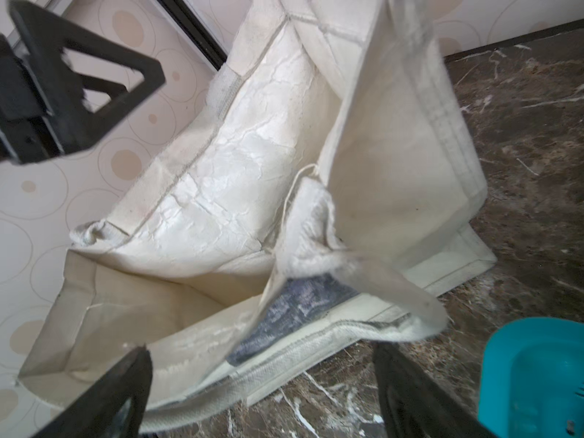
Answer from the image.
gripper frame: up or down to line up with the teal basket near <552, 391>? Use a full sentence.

In the gripper frame, the vertical direction toward the teal basket near <552, 391> is down.

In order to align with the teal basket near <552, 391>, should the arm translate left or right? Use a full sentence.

To reach the teal basket near <552, 391>, the hand has to go right.

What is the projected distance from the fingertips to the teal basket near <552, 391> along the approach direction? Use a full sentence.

The approach depth from the fingertips to the teal basket near <552, 391> is about 4.3 cm.

